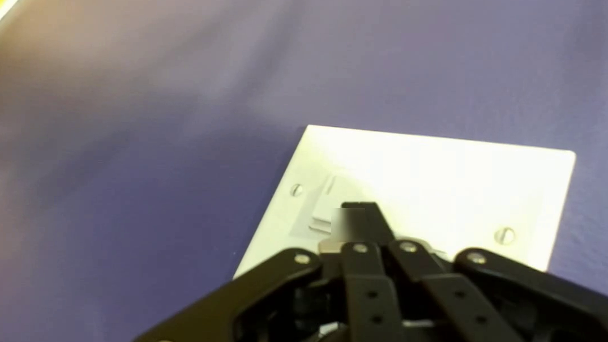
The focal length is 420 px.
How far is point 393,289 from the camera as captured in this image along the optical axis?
0.099 meters

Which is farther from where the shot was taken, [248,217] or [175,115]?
[175,115]

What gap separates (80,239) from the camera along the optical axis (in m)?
0.283

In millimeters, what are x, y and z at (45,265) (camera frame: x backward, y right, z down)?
(-288, -185, 67)

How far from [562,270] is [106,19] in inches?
21.93

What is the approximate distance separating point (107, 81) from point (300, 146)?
278 mm

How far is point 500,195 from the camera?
0.533 feet

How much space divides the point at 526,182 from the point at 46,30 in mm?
729

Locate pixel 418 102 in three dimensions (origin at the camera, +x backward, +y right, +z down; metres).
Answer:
(-0.206, 0.056, -0.033)

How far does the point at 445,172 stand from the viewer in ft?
0.586

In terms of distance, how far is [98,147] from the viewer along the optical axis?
1.131ft

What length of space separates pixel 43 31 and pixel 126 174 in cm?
50.6

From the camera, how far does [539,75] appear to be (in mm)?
183

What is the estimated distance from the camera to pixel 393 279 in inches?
4.66

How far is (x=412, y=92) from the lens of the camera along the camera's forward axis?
8.31 inches

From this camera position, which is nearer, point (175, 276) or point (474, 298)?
point (474, 298)

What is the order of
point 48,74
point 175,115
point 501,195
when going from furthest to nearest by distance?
1. point 48,74
2. point 175,115
3. point 501,195
